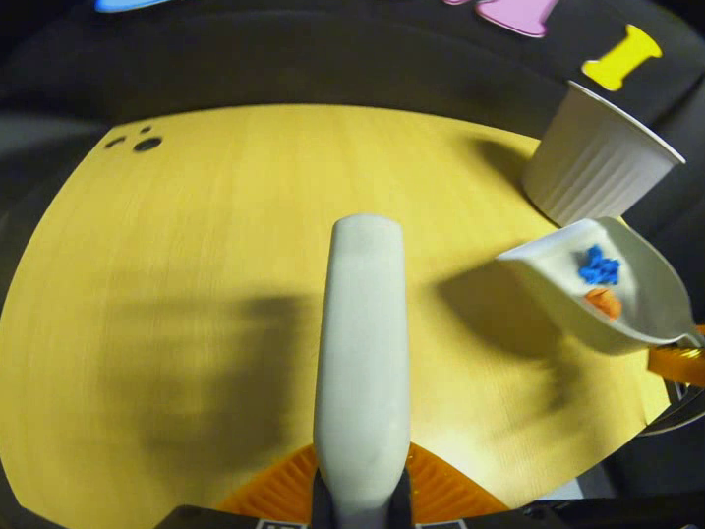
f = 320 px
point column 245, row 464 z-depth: 194 mm
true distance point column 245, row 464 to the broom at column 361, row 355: 188 mm
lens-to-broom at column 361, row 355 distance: 111 mm
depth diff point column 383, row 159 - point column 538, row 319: 148 mm
